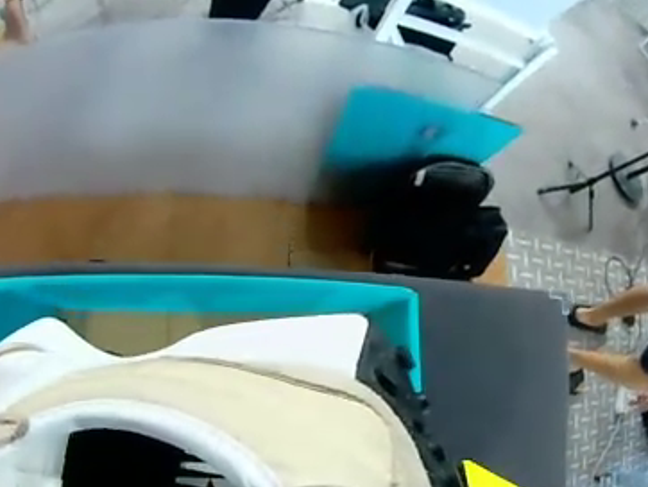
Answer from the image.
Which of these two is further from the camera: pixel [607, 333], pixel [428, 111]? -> Of pixel [607, 333] and pixel [428, 111], the one farther from the camera is pixel [607, 333].
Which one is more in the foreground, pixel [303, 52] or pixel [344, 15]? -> In this photo, of pixel [303, 52] and pixel [344, 15], the one closer to the camera is pixel [303, 52].
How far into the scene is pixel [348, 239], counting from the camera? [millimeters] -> The camera sees pixel [348, 239] at a depth of 1224mm.
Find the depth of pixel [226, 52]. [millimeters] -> The z-distance from the camera to pixel [226, 52] is 609mm.
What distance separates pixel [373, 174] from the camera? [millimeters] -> The distance from the camera to pixel [373, 174] is 1074mm.
